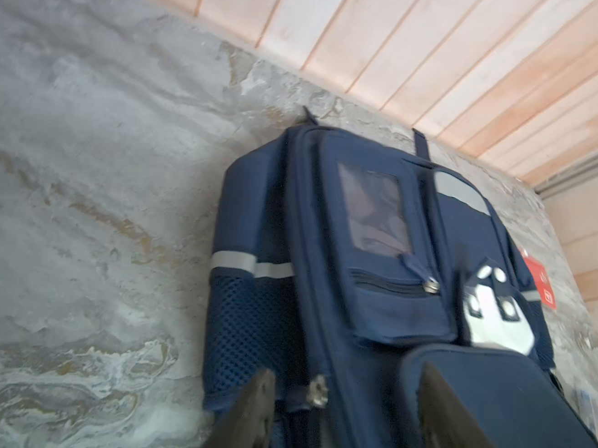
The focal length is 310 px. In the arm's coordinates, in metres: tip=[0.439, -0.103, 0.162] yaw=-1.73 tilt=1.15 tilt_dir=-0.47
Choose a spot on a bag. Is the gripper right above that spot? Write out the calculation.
Bag: pixel (357, 236)
Going straight down, the gripper lands at: (210, 403)
Gap right in the picture: about 0.073 m
Gap up in the picture: about 0.106 m
Picture right, in the arm's axes = (cos(yaw), sin(yaw)) = (cos(-1.73), sin(-1.73)) = (-0.159, -0.987)
Picture up, in the arm's axes = (-sin(yaw), cos(yaw)) = (0.987, -0.159)
Move = gap right * picture right + gap up * picture up = 0.073 * (-0.159, -0.987) + 0.106 * (0.987, -0.159) = (0.093, -0.089) m
Target = tip + move = (0.439, -0.103) + (0.093, -0.089) = (0.532, -0.192) m
Distance to move = sqrt(0.093^2 + (-0.089)^2) = 0.129 m
Lined up (within 0.02 m)? 0.129 >= 0.02, so no
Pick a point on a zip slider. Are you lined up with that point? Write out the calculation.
Zip slider: pixel (412, 262)
Going straight down, the gripper lands at: (210, 403)
Gap right in the picture: about 0.136 m
Gap up in the picture: about 0.100 m
Picture right, in the arm's axes = (cos(yaw), sin(yaw)) = (cos(-1.73), sin(-1.73)) = (-0.159, -0.987)
Picture up, in the arm's axes = (-sin(yaw), cos(yaw)) = (0.987, -0.159)
Move = gap right * picture right + gap up * picture up = 0.136 * (-0.159, -0.987) + 0.100 * (0.987, -0.159) = (0.077, -0.150) m
Target = tip + move = (0.439, -0.103) + (0.077, -0.150) = (0.516, -0.253) m
Distance to move = sqrt(0.077^2 + (-0.150)^2) = 0.169 m
Lined up (within 0.02 m)? 0.169 >= 0.02, so no
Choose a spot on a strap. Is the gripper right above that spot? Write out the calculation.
Strap: pixel (421, 145)
Going straight down, the gripper lands at: (210, 403)
Gap right in the picture: about 0.253 m
Gap up in the picture: about 0.338 m
Picture right, in the arm's axes = (cos(yaw), sin(yaw)) = (cos(-1.73), sin(-1.73)) = (-0.159, -0.987)
Picture up, in the arm's axes = (-sin(yaw), cos(yaw)) = (0.987, -0.159)
Move = gap right * picture right + gap up * picture up = 0.253 * (-0.159, -0.987) + 0.338 * (0.987, -0.159) = (0.293, -0.303) m
Target = tip + move = (0.439, -0.103) + (0.293, -0.303) = (0.732, -0.406) m
Distance to move = sqrt(0.293^2 + (-0.303)^2) = 0.421 m
Lined up (within 0.02 m)? 0.421 >= 0.02, so no
